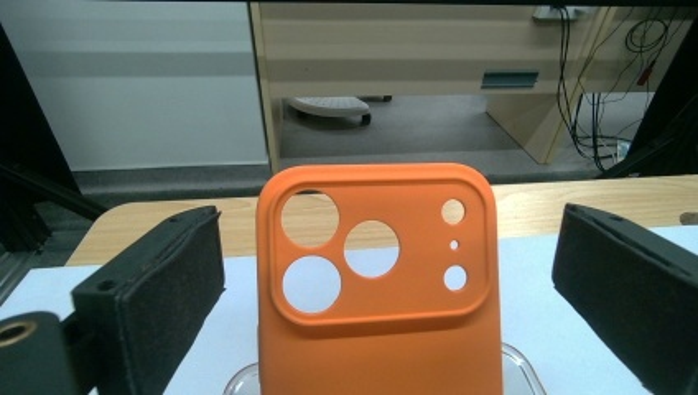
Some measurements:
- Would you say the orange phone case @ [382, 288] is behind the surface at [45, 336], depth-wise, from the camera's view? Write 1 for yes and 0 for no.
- 1
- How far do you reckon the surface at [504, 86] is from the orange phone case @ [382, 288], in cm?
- About 144.8 centimetres, straight-line.
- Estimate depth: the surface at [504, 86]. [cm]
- Its depth is about 135.5 centimetres.
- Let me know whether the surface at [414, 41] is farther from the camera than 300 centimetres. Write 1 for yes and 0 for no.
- 0
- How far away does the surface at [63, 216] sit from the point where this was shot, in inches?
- 50.0 inches, roughly.
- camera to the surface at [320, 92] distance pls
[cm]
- Depth: 128.8 centimetres.
